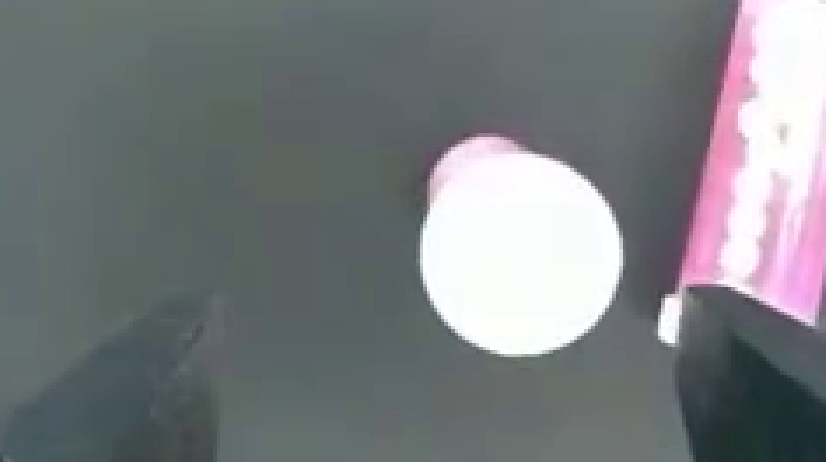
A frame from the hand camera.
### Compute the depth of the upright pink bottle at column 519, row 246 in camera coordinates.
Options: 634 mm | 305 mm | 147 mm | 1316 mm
147 mm

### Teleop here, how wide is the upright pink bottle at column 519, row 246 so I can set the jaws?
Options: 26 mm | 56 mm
26 mm

